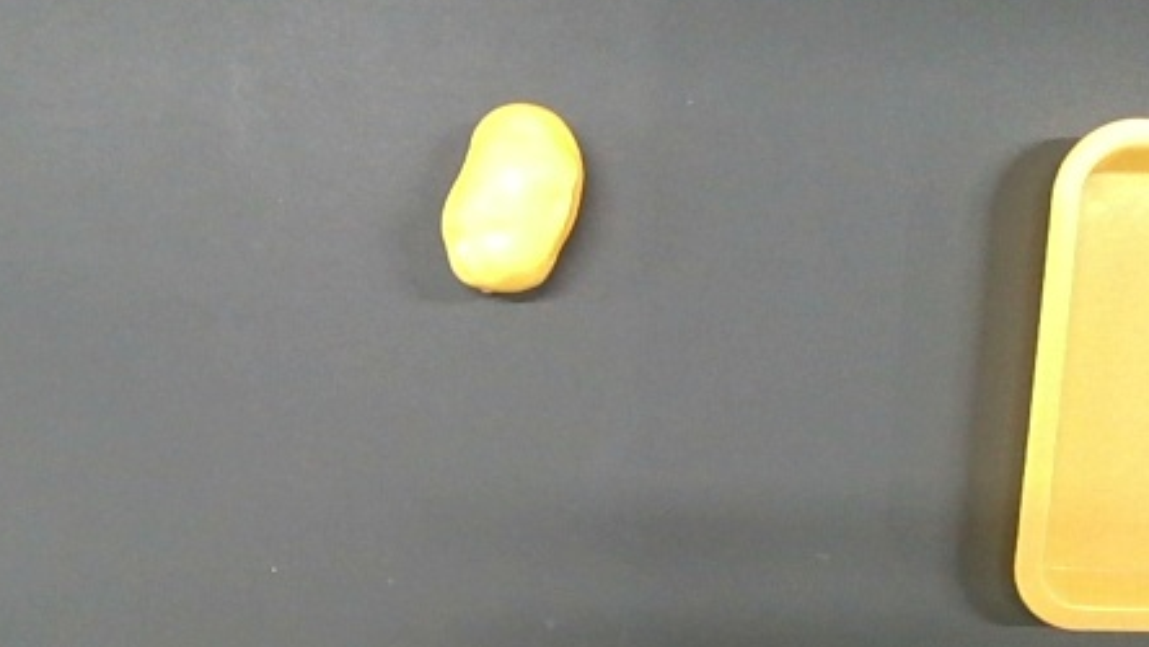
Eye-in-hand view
How long is the small lumpy yellow-orange potato please, in inches? 3.6
width of the small lumpy yellow-orange potato, in inches? 2.4
Depth to the small lumpy yellow-orange potato, please. Use inches. 19.0
